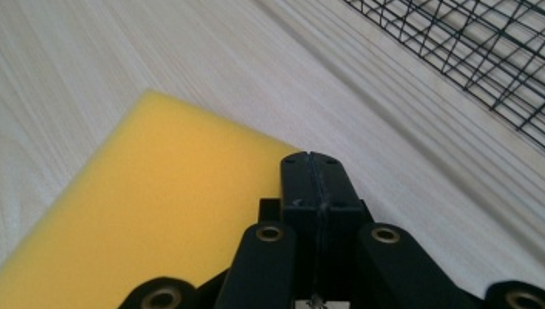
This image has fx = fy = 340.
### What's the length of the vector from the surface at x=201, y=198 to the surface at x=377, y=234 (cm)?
approximately 7.2 centimetres

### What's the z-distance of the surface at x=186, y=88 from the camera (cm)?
approximately 16.7 centimetres

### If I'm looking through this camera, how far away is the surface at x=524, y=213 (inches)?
approximately 4.8 inches

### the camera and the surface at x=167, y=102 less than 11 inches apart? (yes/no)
yes

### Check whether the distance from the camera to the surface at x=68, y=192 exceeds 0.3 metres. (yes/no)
no

